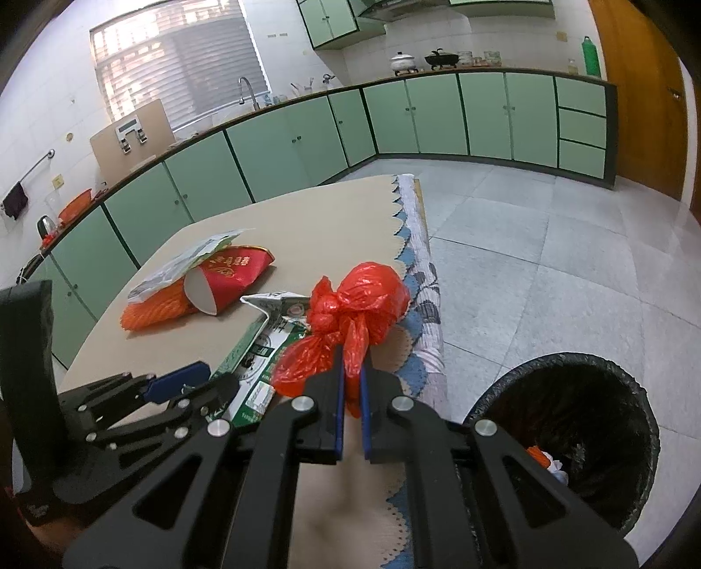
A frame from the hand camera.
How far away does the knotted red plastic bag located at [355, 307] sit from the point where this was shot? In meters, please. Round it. 0.13
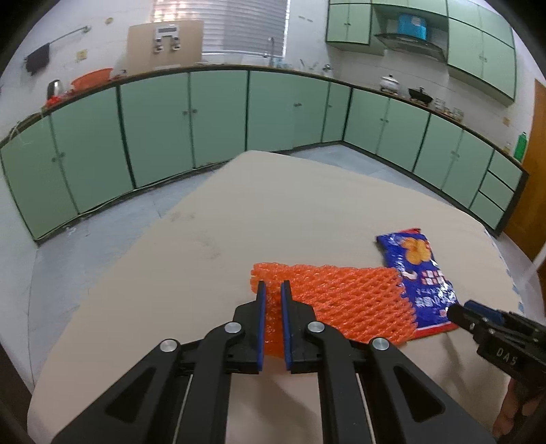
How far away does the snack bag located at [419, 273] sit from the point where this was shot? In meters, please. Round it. 0.17
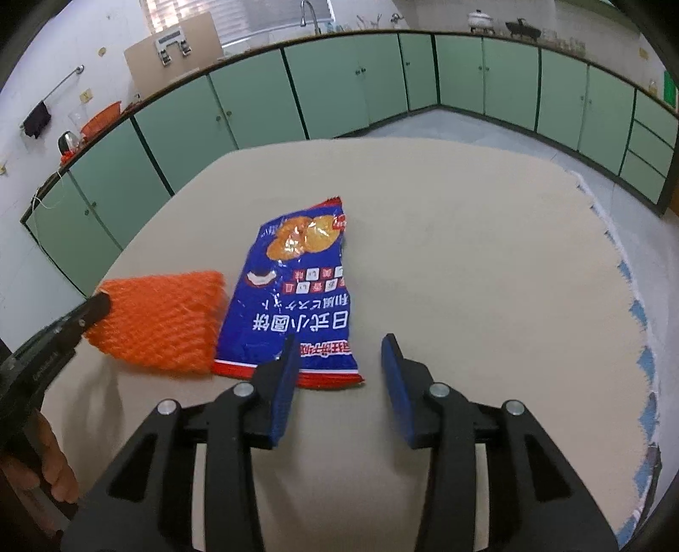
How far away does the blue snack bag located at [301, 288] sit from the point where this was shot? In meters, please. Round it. 0.16
